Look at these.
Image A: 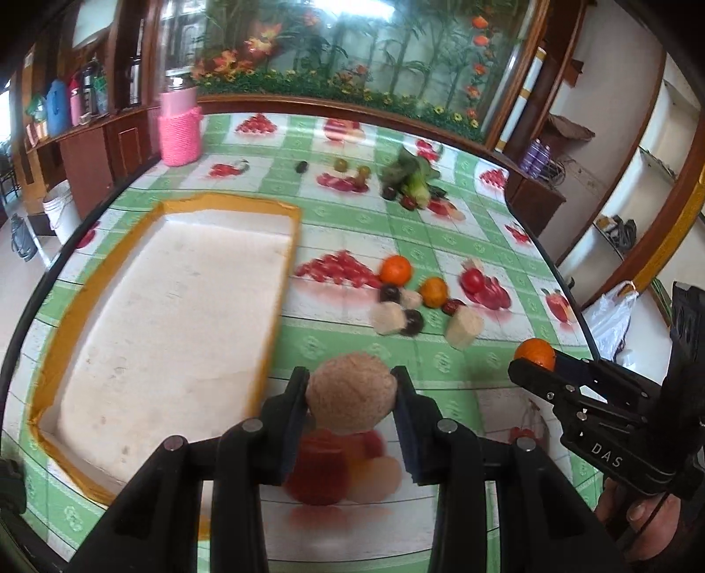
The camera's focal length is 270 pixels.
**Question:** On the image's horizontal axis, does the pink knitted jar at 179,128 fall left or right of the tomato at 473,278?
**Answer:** left

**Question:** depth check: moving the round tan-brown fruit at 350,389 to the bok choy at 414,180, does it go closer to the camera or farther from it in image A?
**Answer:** farther

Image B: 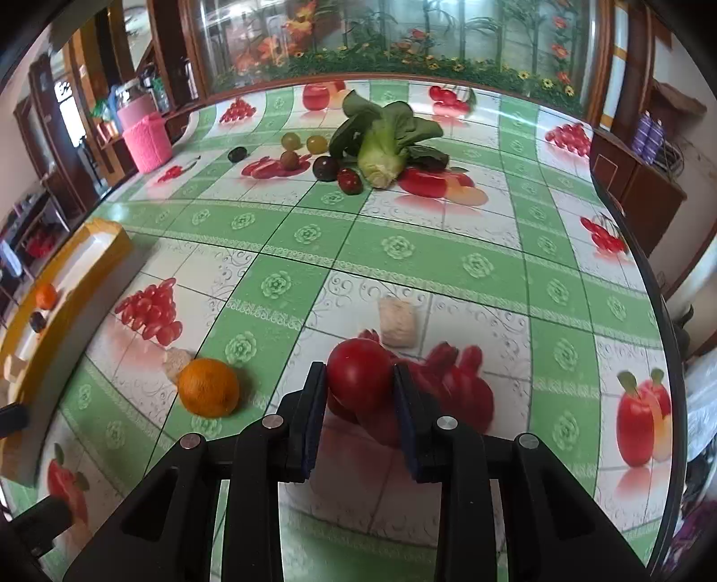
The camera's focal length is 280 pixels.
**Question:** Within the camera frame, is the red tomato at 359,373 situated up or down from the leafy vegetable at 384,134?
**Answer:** down

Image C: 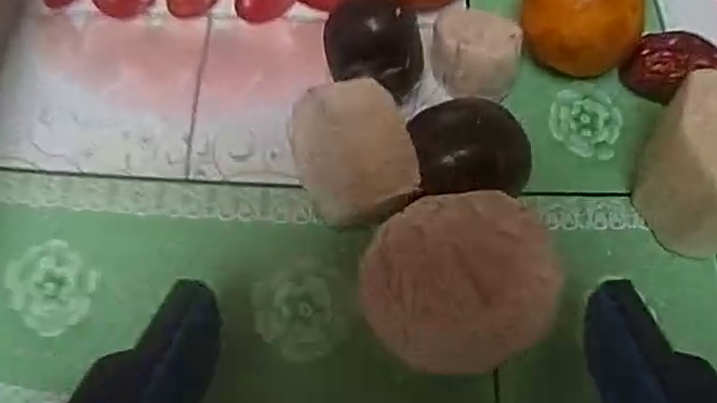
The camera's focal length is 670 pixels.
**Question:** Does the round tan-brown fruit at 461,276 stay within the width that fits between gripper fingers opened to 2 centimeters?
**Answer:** Nope

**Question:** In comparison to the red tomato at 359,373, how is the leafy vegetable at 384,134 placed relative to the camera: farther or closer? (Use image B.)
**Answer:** farther

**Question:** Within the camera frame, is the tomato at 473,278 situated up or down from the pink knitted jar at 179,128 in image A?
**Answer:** down

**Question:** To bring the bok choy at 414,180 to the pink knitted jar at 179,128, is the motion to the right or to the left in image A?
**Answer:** left

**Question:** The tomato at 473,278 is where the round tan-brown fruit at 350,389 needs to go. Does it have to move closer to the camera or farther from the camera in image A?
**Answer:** farther

